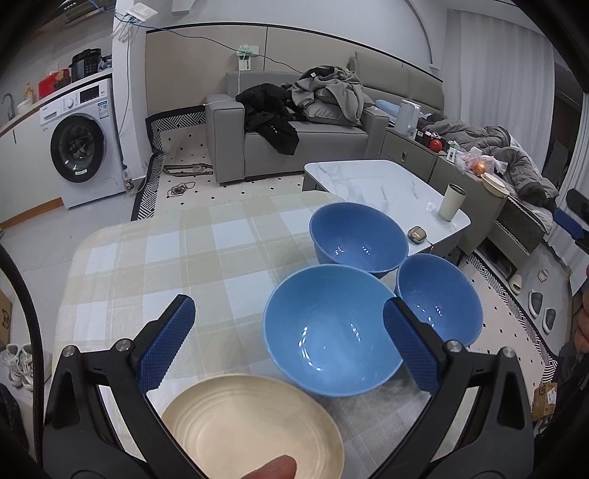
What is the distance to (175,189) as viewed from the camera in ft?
5.77

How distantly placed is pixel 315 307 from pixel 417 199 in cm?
101.2

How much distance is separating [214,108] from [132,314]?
1563mm

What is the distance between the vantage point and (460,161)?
123.1cm

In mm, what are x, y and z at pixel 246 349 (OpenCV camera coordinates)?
(-67, 185, 324)

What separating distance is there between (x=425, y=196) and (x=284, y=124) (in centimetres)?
119.4

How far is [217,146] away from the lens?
158.7 cm

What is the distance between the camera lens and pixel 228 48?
157.1 centimetres

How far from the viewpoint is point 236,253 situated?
0.48 metres

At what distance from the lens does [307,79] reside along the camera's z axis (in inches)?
74.23

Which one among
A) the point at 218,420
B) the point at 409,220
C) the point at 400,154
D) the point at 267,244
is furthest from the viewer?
the point at 400,154

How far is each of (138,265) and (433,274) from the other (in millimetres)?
633

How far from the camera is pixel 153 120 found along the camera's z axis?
187.8 cm

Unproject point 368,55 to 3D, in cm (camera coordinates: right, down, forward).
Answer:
(103.6, -229.5, 210.6)

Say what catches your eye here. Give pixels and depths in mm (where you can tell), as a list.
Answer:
- cream ridged plate (250, 423): 219 mm
- washing machine (83, 147)
- checked tablecloth (154, 265): 434 mm
- grey sofa (305, 136): 1801 mm

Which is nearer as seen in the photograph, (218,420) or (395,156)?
(218,420)

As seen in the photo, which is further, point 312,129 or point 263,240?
point 312,129

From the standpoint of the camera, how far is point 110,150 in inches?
52.73
